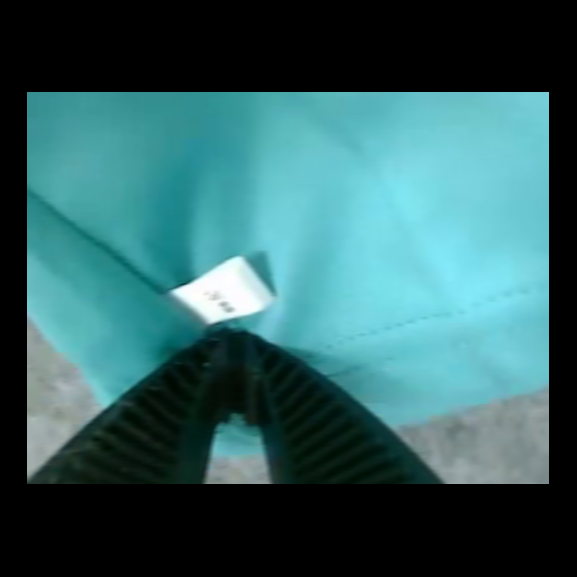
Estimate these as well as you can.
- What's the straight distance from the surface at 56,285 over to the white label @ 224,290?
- 3.5 cm.
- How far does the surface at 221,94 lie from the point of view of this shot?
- 10.8 cm.
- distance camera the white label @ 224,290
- 12.3 cm.
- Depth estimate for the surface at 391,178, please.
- 11.4 cm.
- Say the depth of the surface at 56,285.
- 12.2 cm.
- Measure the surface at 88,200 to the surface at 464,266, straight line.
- 7.8 cm.
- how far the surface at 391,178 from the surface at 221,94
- 3.6 cm.
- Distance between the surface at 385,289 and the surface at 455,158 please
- 3.0 cm.
